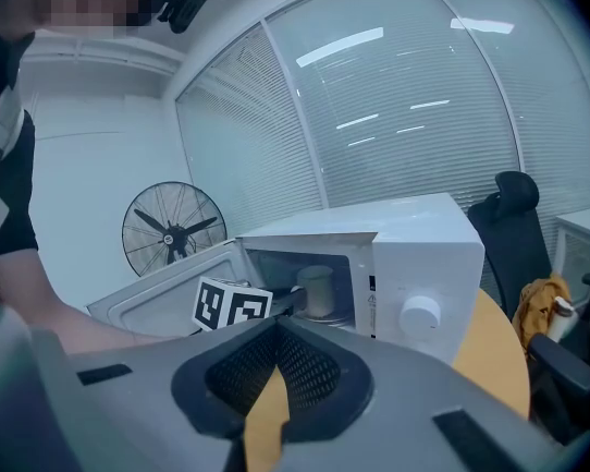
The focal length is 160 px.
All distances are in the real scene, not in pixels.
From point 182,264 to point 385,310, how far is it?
0.35 metres

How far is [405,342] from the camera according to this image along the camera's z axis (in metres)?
0.15

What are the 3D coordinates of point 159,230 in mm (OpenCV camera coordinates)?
(-893, -38, 880)

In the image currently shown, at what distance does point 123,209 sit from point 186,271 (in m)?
1.30

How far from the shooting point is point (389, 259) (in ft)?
0.48

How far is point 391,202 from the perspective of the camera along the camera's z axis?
343 mm

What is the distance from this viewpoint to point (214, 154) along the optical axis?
1077mm

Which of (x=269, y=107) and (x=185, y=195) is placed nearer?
(x=269, y=107)

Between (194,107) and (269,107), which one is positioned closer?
(269,107)

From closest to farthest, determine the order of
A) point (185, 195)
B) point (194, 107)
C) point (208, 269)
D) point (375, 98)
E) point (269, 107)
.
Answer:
point (208, 269) → point (375, 98) → point (269, 107) → point (185, 195) → point (194, 107)

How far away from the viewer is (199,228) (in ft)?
3.27

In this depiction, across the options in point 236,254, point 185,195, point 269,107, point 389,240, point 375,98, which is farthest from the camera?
point 185,195

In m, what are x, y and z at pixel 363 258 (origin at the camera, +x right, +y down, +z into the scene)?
(0.085, 0.028, 0.199)

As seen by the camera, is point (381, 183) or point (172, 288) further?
point (381, 183)

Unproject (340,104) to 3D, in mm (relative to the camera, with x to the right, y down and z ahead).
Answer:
(239, -651, 688)

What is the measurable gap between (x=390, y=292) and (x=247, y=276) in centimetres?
35.1

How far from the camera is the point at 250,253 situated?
416 millimetres

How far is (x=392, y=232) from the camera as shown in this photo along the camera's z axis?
0.525ft

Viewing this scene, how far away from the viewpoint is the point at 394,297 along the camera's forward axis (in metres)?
0.15

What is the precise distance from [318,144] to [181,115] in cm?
136.2

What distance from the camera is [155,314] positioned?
0.754 feet

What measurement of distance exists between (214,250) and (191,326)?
0.18 meters

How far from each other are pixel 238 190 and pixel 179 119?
1.04 m
